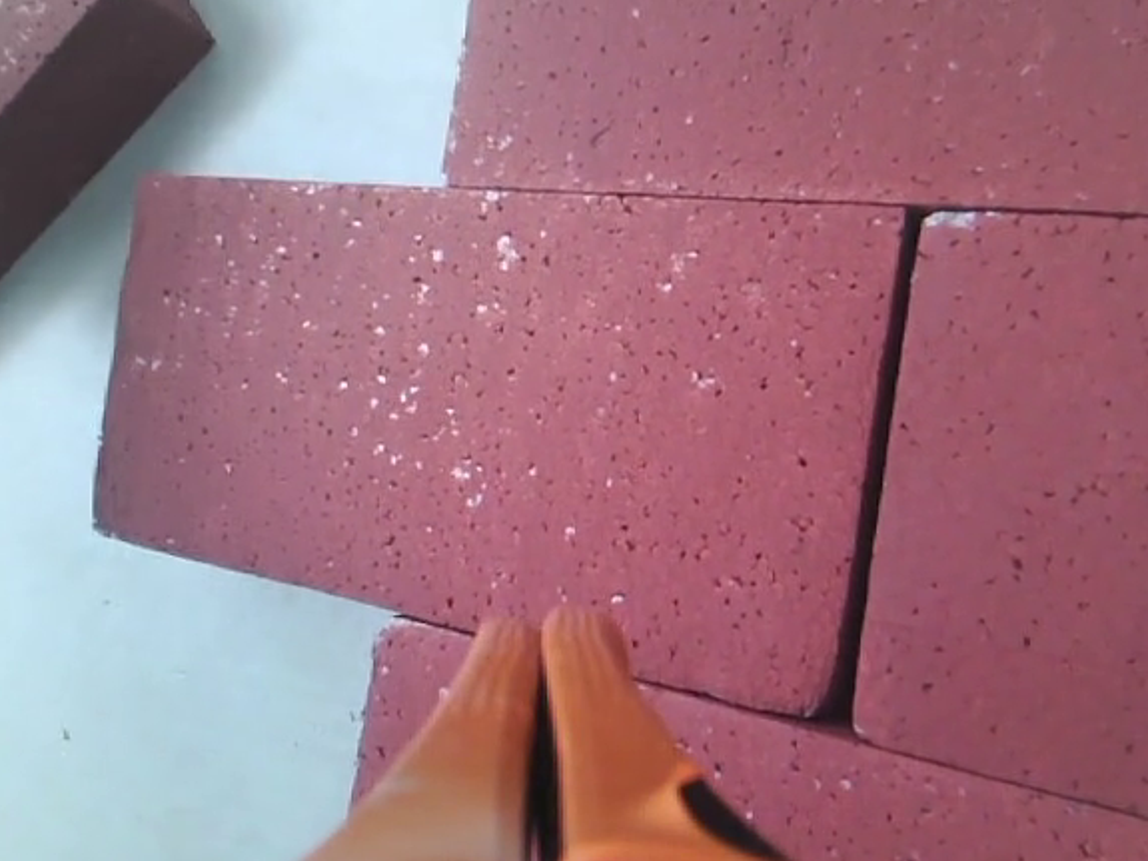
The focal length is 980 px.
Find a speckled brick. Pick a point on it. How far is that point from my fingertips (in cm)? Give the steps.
Where the fingertips would meet: at (545, 689), depth ≈ 12.0 cm
Speckled brick: at (1025, 658), depth ≈ 20.5 cm
Ahead = object depth − fingertip depth = 20.5 − 12.0 = 8.5 cm
Right of the fingertips ≈ 9.9 cm
Down from the fingertips ≈ 1.6 cm
Straight-line distance = √(ahead² + right² + down²) = √(8.5² + 9.9² + 1.6²) = 13.1 cm
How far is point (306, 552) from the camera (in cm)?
28.3
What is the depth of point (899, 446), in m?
0.22
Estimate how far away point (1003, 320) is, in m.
0.21
